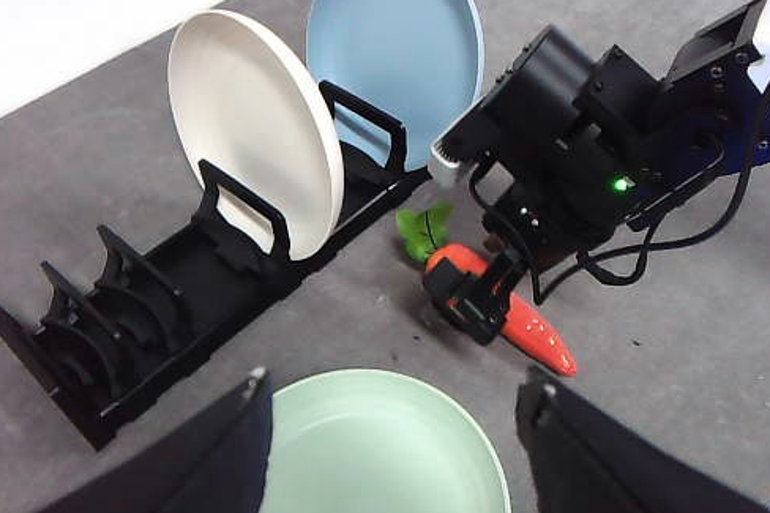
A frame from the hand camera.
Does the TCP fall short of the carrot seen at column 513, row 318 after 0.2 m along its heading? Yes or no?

yes

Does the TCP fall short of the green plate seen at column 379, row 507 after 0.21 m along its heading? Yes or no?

yes

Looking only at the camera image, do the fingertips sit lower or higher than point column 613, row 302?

lower

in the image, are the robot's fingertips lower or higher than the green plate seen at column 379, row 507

higher

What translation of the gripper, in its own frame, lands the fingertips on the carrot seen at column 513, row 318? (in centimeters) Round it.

9 cm to the right, then 16 cm down, then 36 cm forward

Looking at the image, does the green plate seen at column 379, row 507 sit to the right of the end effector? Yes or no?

no

